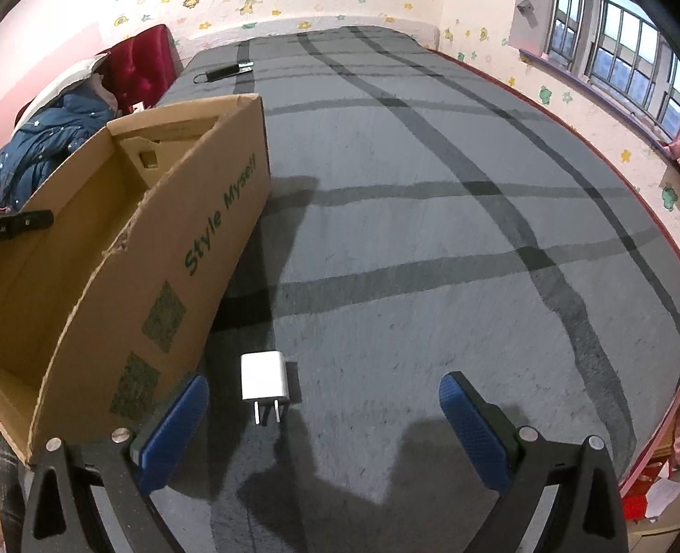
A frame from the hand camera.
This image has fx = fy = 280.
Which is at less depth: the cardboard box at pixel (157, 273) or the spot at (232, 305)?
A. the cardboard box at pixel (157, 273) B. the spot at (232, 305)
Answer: A
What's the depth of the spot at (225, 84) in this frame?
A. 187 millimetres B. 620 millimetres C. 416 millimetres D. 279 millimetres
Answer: B
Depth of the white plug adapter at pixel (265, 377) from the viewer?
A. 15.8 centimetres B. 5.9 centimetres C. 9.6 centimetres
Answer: A
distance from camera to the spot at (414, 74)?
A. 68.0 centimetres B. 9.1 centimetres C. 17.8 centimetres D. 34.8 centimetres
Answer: A
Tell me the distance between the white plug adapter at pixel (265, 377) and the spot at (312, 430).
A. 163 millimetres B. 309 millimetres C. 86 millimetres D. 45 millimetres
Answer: D
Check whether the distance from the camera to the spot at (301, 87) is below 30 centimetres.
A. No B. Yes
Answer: A
